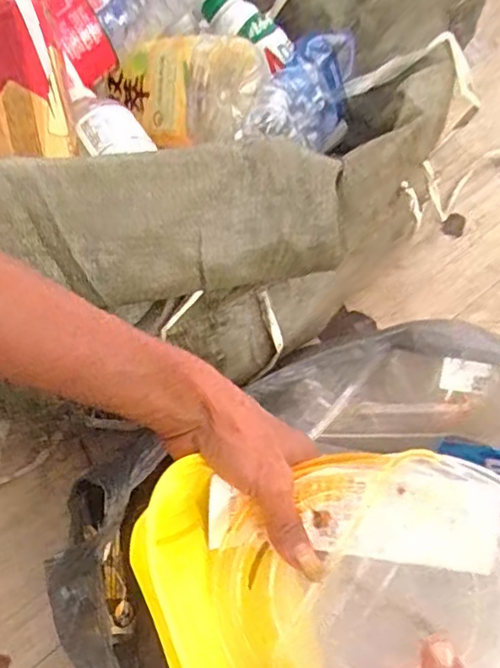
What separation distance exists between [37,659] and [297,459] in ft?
1.19

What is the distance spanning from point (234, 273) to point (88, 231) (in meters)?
0.13

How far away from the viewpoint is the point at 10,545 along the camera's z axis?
56.5 cm

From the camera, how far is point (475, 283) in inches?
35.82

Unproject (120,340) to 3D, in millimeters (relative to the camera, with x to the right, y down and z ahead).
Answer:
(-74, 6, 332)

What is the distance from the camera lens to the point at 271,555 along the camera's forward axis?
369mm

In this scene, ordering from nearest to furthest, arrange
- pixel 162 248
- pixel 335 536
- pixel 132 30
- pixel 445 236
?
pixel 335 536, pixel 162 248, pixel 132 30, pixel 445 236

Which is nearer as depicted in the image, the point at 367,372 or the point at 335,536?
the point at 335,536

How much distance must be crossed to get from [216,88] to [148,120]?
8.0 centimetres

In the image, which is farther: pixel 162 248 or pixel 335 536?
pixel 162 248

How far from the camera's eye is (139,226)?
0.44 meters

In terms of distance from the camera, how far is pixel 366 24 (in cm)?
73.5

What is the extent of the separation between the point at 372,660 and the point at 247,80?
0.49m

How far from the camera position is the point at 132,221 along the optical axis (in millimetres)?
439

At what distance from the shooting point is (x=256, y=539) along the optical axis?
37.7 cm

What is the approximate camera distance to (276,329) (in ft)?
1.96

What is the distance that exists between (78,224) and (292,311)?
25.6 centimetres

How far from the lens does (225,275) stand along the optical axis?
0.50m

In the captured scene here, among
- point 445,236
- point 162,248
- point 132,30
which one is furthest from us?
point 445,236

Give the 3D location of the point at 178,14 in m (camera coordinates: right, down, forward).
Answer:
(-0.075, -0.280, 0.618)

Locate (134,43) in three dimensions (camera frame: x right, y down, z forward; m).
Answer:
(-0.113, -0.253, 0.599)

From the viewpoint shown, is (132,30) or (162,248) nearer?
(162,248)

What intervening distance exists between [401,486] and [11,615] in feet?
1.34
